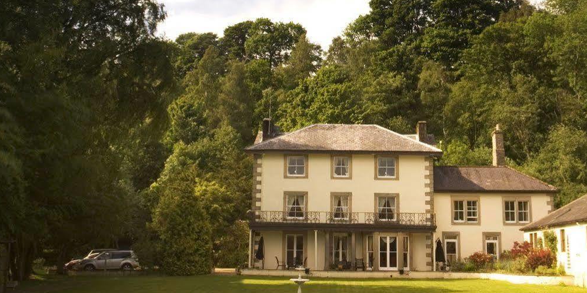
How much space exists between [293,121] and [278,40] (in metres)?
21.5

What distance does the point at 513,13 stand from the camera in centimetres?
6224

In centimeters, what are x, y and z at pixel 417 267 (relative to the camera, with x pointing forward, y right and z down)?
(3543, 655, 636)

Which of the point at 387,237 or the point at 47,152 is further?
the point at 387,237

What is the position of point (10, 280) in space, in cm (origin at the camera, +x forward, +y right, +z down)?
(2412, -956, 453)

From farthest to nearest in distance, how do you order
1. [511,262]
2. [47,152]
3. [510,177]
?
[510,177], [511,262], [47,152]

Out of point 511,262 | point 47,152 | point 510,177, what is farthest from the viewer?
point 510,177

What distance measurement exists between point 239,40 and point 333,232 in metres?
47.6

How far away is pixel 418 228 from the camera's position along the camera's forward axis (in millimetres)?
34672

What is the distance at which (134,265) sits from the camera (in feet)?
128

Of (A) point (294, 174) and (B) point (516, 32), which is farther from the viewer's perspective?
(B) point (516, 32)

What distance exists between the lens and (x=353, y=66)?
61401 mm

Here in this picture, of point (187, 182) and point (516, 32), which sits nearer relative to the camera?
point (187, 182)

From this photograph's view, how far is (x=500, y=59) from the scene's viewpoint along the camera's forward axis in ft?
176

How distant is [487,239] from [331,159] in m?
9.61

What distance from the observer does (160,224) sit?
31.8 meters

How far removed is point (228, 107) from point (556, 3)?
3265cm

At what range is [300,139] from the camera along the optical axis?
3646 cm

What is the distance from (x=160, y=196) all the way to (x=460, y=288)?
60.2 ft

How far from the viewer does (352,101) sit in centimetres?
5324

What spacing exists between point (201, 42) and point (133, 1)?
5700 centimetres

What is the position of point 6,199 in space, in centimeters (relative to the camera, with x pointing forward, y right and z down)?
(1817, -734, 134)

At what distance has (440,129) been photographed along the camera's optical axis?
2122 inches
